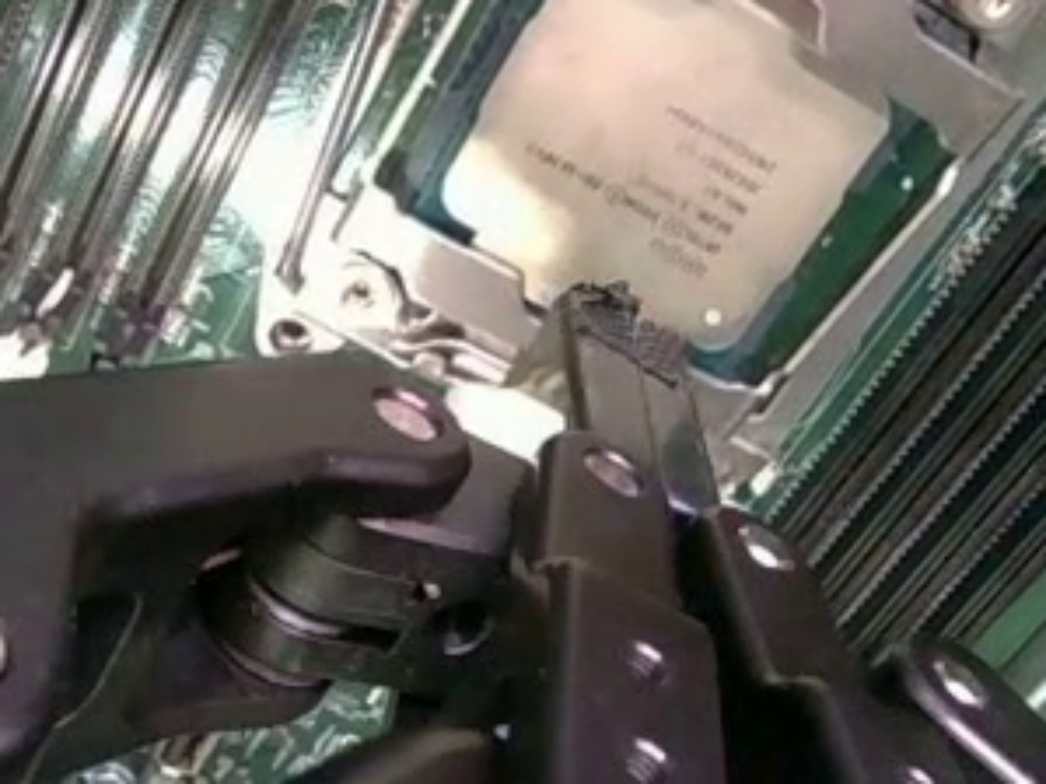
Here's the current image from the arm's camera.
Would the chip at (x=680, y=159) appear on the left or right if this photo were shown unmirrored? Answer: Right
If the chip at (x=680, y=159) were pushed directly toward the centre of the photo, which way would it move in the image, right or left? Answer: Left
